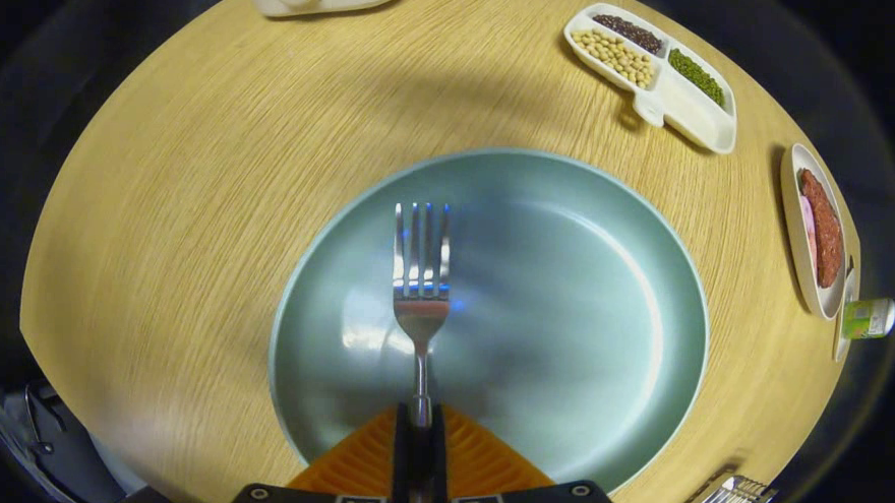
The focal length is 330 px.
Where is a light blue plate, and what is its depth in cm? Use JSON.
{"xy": [569, 344], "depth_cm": 15.1}
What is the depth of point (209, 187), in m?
0.167
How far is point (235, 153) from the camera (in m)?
0.169
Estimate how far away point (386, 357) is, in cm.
14.6
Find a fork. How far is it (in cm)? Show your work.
Position in the image: (419, 284)
Edge pixels: (395, 316), (446, 316)
Size in pixels = 446 - 395 = 51 px
Real size ~ 2.2 cm
Depth = focal length * real size / size in pixels = 330 * 2.2 / 51 = 14.2 cm
